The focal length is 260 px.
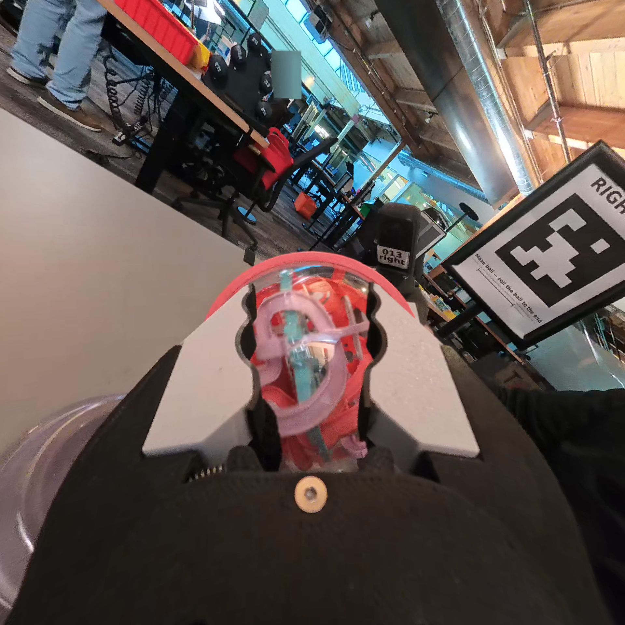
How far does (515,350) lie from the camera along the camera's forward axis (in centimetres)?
372.2

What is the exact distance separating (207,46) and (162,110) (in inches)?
32.47

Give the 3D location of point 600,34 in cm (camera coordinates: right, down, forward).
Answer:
(246.9, -238.3, 225.1)

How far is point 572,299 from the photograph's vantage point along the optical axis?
506 millimetres

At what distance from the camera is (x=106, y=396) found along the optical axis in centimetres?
17.5

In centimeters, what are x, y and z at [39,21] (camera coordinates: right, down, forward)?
(-153.8, -163.8, 147.7)

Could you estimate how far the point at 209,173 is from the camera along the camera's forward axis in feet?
7.68

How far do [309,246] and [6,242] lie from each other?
360.2cm

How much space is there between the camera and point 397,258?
1.037 ft

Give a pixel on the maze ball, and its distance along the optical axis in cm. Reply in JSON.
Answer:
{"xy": [304, 355], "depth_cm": 15.4}

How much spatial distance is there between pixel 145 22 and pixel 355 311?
1.51 meters

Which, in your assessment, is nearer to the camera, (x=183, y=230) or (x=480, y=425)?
(x=480, y=425)

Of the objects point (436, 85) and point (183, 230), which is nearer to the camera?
point (183, 230)

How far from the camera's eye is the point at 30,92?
1.61 metres

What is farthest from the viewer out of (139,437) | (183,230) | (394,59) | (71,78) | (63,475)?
(394,59)

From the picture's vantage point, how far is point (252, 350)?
10.8cm

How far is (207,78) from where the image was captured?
3.858 ft

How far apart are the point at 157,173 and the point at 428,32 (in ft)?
12.37
